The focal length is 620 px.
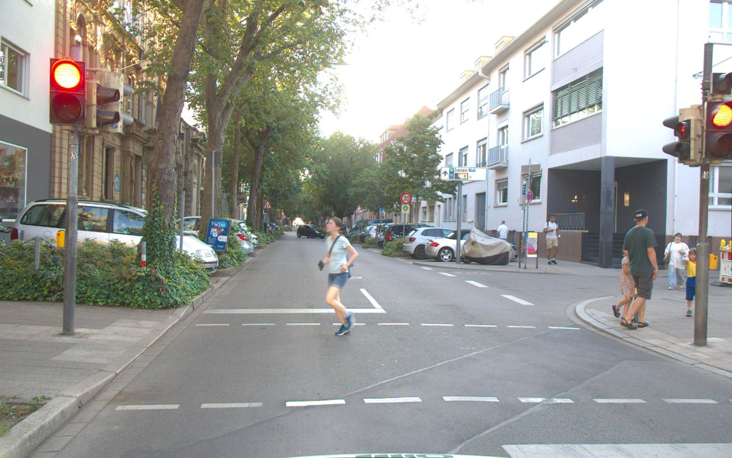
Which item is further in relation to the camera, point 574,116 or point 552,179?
point 552,179

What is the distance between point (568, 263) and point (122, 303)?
60.9 ft

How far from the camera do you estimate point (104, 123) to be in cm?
771

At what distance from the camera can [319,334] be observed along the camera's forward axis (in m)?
8.37

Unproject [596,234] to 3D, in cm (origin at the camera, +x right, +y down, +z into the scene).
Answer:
(958, 36, 2631)

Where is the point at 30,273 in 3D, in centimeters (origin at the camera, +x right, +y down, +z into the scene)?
(-543, 73, 979)

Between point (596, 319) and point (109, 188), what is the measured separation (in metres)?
24.0

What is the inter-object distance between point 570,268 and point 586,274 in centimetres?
218

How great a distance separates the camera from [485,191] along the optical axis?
38778 millimetres

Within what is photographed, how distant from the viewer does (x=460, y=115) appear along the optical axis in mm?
44604

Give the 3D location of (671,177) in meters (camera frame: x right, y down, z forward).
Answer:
(11.45, -1.73, 23.54)

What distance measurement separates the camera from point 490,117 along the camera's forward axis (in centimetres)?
3753

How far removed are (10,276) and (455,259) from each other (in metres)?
19.6

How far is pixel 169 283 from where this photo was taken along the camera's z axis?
10165 mm

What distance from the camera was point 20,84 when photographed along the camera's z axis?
19168mm

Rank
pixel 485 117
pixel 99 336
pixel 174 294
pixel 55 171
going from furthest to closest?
1. pixel 485 117
2. pixel 55 171
3. pixel 174 294
4. pixel 99 336

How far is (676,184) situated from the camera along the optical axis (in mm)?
23464

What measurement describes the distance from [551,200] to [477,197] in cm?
1181

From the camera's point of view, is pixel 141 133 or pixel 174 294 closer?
pixel 174 294

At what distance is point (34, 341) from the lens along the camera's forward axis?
698cm

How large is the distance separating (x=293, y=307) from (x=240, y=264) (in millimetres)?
8326

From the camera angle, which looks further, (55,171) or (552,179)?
(552,179)

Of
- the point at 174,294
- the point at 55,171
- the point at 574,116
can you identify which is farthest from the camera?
the point at 574,116
